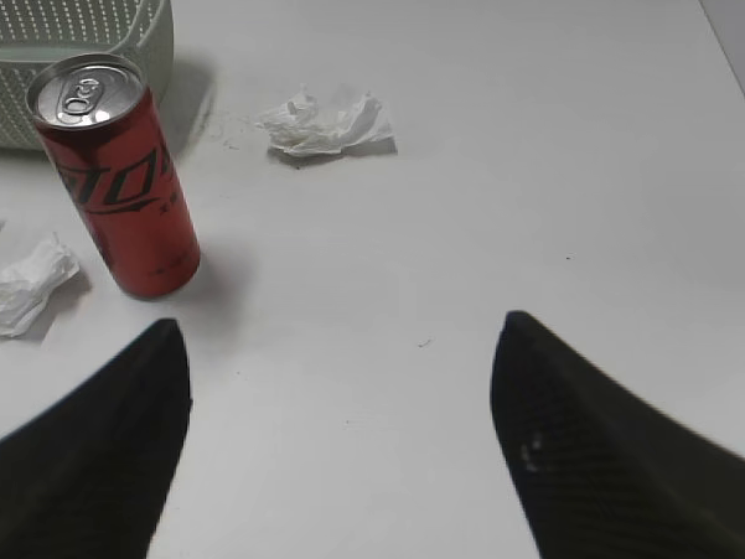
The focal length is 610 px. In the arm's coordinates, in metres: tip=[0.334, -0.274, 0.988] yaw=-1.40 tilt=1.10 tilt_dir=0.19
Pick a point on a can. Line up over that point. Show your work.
Can: pixel (123, 187)
Spot straight below the gripper: below the image
Error right in the image: about -0.112 m
Error up in the image: about 0.158 m
Image right, in the arm's axes = (cos(yaw), sin(yaw)) = (cos(-1.40), sin(-1.40)) = (0.170, -0.985)
Image up, in the arm's axes = (-sin(yaw), cos(yaw)) = (0.985, 0.170)
Move = error right * image right + error up * image up = -0.112 * (0.170, -0.985) + 0.158 * (0.985, 0.170) = (0.137, 0.137) m
Target = tip + move = (0.334, -0.274) + (0.137, 0.137) = (0.471, -0.137) m
Length of the move = sqrt(0.137^2 + 0.137^2) = 0.194 m
Already lined up (within 0.02 m)? 0.194 >= 0.02, so no
